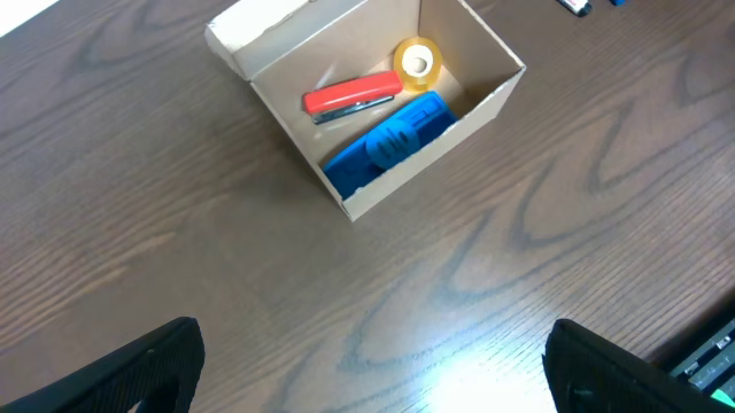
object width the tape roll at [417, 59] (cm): 5.0
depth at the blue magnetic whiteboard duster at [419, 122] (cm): 37.7
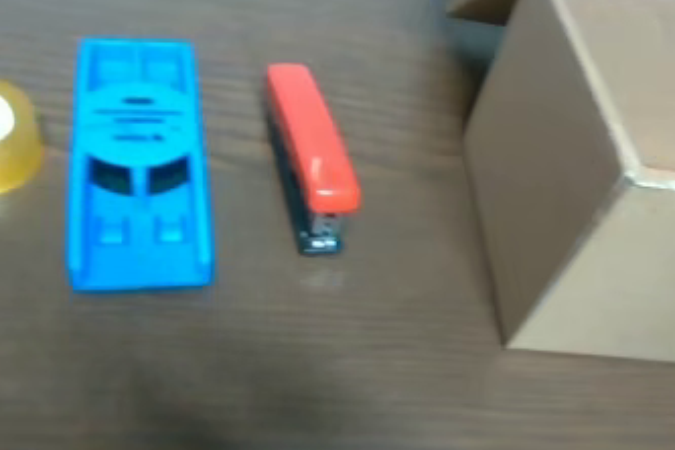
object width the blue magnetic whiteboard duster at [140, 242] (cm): 5.2
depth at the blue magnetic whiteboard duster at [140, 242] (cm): 25.5
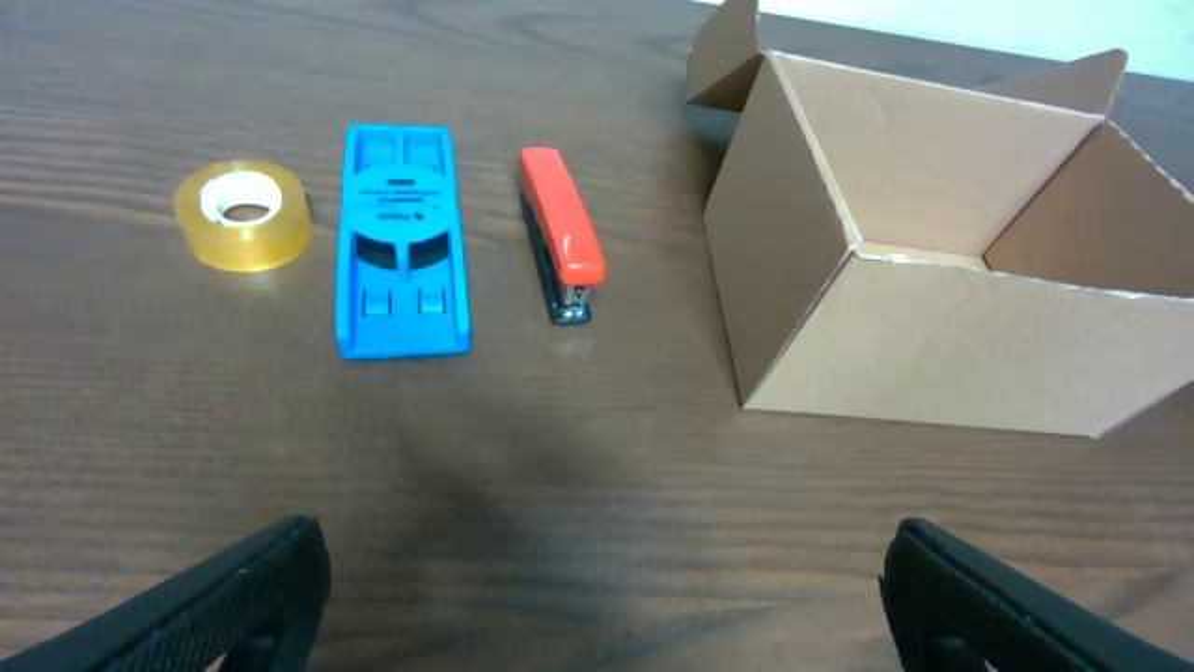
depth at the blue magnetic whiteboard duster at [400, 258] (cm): 26.0
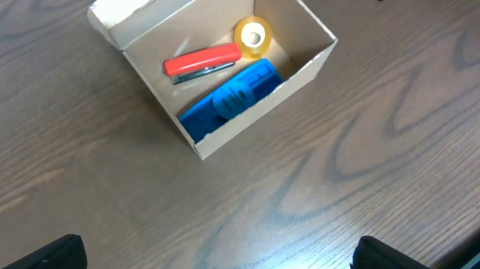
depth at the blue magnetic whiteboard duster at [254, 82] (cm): 37.6
